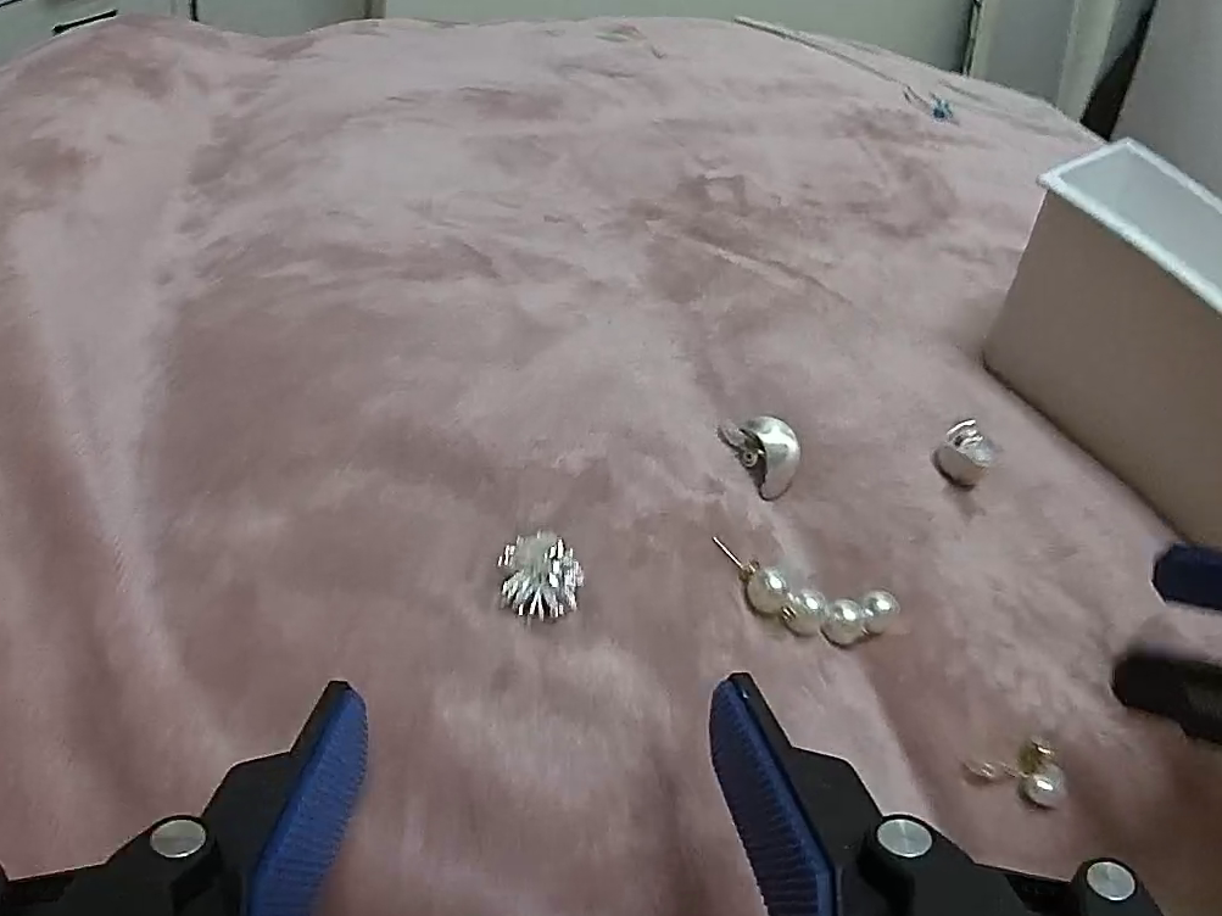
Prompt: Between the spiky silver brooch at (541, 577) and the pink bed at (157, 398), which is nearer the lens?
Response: the spiky silver brooch

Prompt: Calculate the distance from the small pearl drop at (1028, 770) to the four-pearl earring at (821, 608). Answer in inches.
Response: 3.0 in

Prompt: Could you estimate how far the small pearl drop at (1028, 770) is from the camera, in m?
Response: 0.156 m

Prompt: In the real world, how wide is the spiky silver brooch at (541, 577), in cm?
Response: 1.9 cm

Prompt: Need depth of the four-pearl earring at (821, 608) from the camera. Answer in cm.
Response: 17.7 cm

